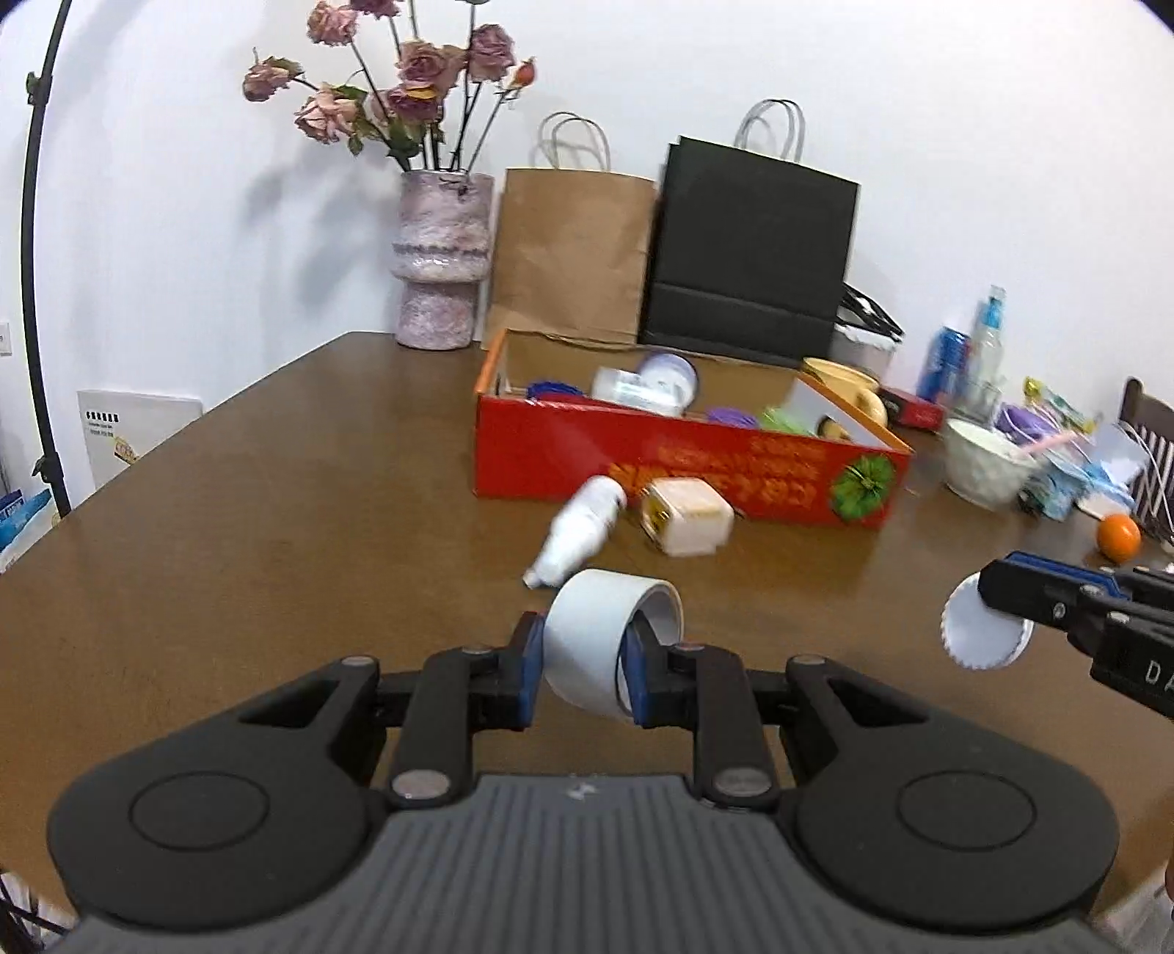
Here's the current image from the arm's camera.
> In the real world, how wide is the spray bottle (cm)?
3.1
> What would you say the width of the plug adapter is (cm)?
5.8
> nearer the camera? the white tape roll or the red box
white tape roll
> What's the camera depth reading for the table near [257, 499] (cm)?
31.8
